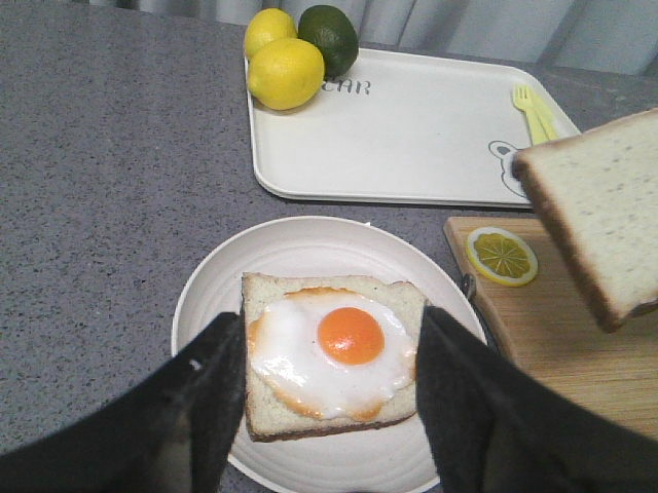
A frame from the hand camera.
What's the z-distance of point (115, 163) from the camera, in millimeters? Roughly 416 millimeters from the viewpoint.
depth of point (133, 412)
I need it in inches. It's roughly 2.9 inches from the lens.
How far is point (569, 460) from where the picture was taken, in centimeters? About 6.2 centimeters from the camera.
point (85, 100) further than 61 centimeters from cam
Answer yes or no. no
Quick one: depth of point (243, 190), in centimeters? Point (243, 190) sits about 42.4 centimeters away.
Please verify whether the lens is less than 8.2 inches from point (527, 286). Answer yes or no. no
